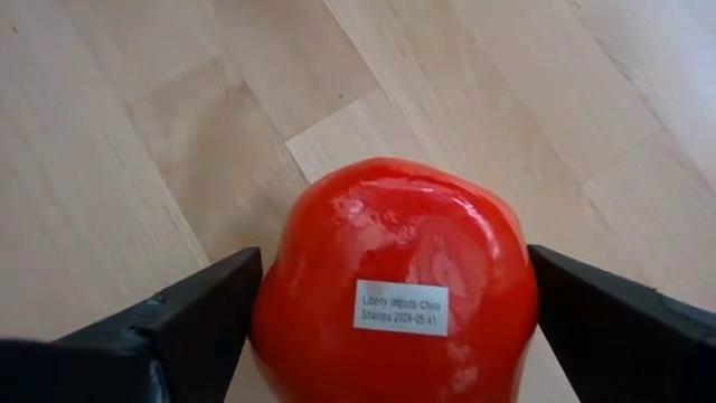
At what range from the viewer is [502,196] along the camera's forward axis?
0.480 feet

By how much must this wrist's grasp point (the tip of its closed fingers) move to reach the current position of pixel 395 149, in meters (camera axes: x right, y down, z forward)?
(0.005, -0.041, 0.039)

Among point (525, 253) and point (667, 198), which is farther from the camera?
point (667, 198)

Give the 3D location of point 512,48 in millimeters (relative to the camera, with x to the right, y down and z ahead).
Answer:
(68, -68, 157)

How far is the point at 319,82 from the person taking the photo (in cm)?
15.1

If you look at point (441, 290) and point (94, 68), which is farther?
point (94, 68)

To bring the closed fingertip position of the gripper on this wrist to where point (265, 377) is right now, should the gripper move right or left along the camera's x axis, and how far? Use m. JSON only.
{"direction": "left", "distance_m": 0.032}

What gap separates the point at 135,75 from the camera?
0.148 meters

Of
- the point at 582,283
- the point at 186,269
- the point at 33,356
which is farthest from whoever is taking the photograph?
the point at 186,269

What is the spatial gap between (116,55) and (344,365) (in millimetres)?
155

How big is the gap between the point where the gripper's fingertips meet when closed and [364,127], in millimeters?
64

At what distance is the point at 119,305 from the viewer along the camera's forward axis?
133mm

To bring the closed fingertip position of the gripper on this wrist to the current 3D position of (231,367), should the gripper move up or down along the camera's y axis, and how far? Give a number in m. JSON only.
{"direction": "down", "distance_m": 0.021}

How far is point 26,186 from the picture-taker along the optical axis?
0.456 ft

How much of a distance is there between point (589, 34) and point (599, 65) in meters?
0.015

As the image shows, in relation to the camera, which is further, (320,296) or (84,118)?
(84,118)

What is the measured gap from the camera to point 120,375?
5.3cm

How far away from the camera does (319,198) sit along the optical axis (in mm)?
86

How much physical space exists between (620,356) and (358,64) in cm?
13.2

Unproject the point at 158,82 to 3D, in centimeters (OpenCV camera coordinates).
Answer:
(-8.2, -5.0, 14.8)

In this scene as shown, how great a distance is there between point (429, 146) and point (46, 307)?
0.157m

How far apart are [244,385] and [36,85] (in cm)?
14.5

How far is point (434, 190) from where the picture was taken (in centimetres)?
8.3

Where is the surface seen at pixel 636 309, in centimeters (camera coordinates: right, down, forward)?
(5.3, 2.0, 6.8)

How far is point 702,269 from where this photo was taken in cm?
14.4

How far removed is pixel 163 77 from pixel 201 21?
1.16 inches

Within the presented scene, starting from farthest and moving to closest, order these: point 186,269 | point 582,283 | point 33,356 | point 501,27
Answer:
1. point 501,27
2. point 186,269
3. point 582,283
4. point 33,356
